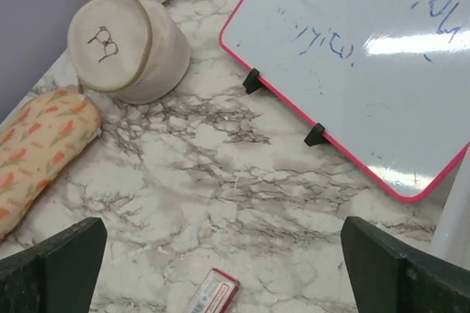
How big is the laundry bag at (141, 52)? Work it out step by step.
Physical span ~ 19.9 cm
Edges: (70, 26), (187, 69)
Apparent span = sqrt((187 - 70)**2 + (69 - 26)**2) = 125 px
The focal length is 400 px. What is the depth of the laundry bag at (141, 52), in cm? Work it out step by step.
Distance from the camera = focal length * physical span / apparent span = 400 * 19.9 / 125 = 63.7 cm
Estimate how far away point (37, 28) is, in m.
0.82
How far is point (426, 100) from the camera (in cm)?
43.3
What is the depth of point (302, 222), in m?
0.48
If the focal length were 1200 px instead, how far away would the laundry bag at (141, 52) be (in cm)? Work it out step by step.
Distance from the camera = focal length * physical span / apparent span = 1200 * 19.9 / 125 = 191.0 cm
